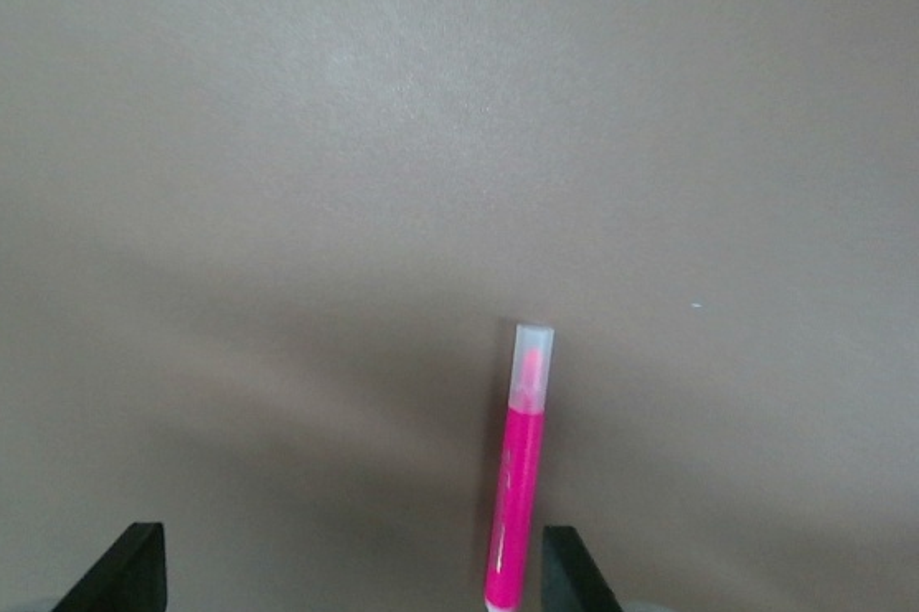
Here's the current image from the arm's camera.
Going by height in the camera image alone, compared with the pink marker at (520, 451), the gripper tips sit lower.
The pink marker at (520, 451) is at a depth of 27 centimeters.
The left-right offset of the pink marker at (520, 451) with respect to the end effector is 6 centimeters right.
